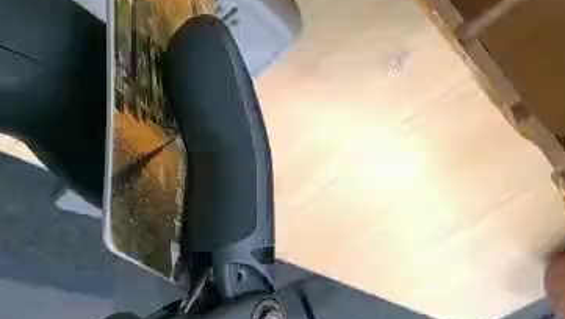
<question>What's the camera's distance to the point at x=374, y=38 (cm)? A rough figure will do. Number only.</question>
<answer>28</answer>
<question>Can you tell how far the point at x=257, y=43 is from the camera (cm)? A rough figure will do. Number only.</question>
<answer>22</answer>
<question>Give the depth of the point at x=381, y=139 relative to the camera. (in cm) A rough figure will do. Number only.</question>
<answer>34</answer>
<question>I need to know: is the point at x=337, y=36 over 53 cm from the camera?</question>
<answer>no</answer>
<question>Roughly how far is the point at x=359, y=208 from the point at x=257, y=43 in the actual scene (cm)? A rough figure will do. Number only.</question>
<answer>19</answer>
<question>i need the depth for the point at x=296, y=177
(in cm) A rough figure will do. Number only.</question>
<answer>34</answer>
